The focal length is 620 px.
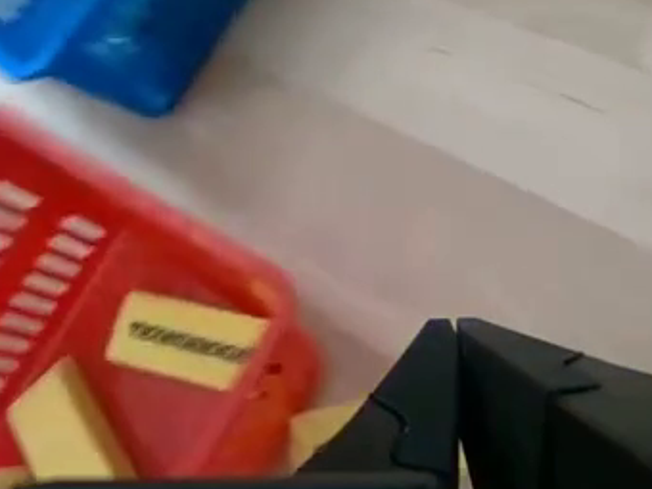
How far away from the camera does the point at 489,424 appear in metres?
0.079

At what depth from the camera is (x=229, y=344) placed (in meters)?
0.179

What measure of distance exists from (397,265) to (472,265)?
0.022 m

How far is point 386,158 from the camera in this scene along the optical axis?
19.1cm

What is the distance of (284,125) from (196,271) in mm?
55

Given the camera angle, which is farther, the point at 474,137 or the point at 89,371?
the point at 89,371

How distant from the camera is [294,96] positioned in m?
0.212

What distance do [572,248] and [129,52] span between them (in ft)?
0.465

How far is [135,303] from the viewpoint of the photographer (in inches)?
7.72

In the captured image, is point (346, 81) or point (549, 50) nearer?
point (549, 50)

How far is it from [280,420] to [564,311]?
81 mm

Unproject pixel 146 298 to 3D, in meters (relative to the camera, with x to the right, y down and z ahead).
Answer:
(-0.053, 0.016, 0.195)

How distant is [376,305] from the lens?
7.03 inches

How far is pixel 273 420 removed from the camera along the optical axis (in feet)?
0.551

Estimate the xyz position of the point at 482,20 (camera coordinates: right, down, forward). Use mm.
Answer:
(50, -71, 193)

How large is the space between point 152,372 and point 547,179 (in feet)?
0.431

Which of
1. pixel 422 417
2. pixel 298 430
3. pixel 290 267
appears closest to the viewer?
pixel 422 417

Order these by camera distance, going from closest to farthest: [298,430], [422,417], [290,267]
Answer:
[422,417] → [298,430] → [290,267]

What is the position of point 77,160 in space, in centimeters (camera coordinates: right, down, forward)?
(-6.2, -2.1, 16.6)

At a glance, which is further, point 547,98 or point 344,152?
point 344,152

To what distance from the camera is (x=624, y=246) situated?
0.513 feet

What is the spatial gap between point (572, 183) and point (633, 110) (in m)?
0.027

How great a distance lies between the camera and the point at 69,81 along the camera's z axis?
0.184 metres
